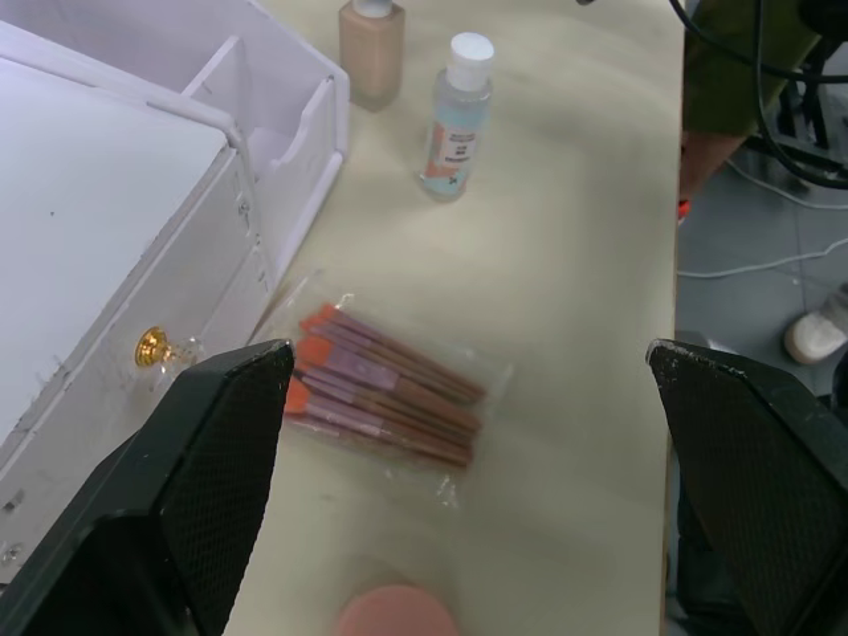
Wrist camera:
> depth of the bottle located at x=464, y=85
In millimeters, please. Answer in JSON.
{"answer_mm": 271}
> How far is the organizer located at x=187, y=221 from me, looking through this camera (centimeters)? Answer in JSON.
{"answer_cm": 17.6}
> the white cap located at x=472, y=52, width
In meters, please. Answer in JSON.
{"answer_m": 0.021}
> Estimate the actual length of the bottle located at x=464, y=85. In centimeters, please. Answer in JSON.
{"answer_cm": 10.2}
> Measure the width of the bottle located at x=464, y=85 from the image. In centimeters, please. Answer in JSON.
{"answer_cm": 3.0}
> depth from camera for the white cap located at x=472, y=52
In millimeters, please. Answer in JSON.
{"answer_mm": 263}
